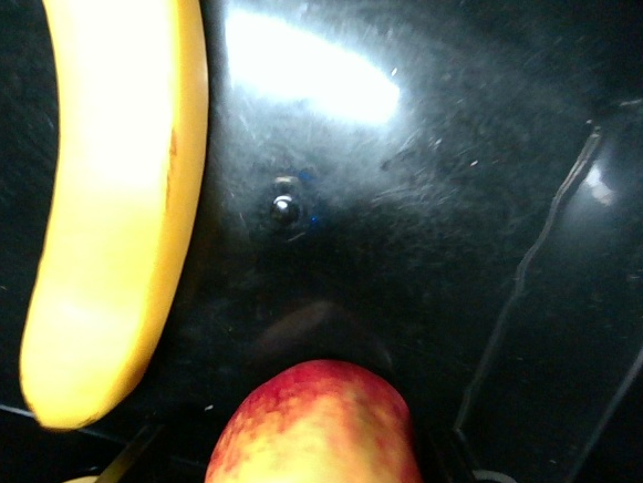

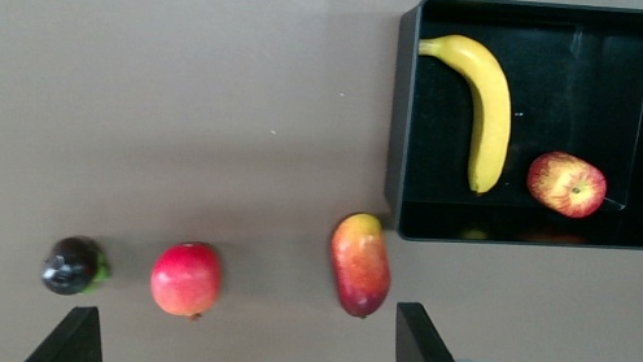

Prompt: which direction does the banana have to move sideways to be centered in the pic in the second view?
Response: left

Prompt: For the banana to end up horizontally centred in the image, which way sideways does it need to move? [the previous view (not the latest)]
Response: right

